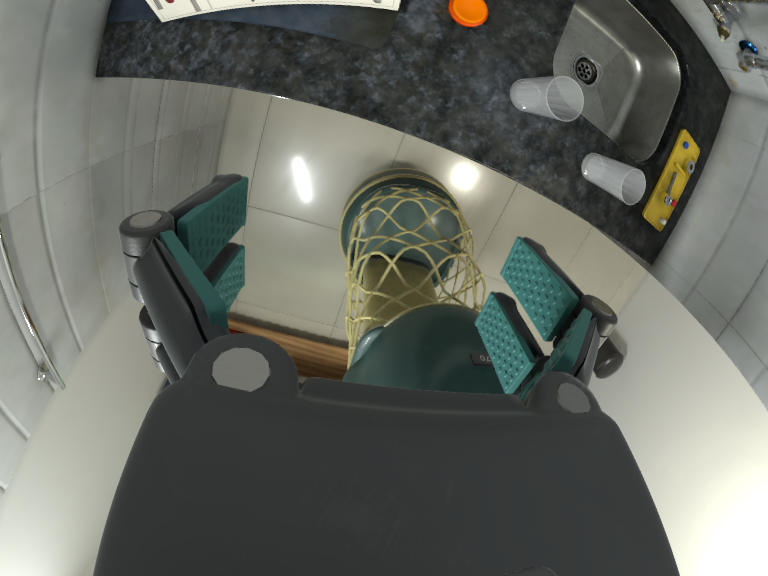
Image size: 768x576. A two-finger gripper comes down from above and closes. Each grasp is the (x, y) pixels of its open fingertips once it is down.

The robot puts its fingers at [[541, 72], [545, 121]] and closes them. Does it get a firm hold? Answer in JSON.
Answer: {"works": true}

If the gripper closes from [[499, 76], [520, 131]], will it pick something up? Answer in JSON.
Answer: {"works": false, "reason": "misses"}

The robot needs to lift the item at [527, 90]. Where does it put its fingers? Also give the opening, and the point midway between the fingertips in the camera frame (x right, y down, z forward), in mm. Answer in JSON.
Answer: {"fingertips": [[537, 69], [541, 124]], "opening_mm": 86, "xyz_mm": [228, -279, 354]}

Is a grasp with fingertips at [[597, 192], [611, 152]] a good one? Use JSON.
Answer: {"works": false, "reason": "misses"}

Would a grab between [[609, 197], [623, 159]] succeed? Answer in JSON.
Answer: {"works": true}

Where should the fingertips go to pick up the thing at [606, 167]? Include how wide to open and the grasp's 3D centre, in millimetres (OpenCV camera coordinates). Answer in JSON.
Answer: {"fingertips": [[607, 200], [619, 157]], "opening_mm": 84, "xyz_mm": [411, -195, 423]}

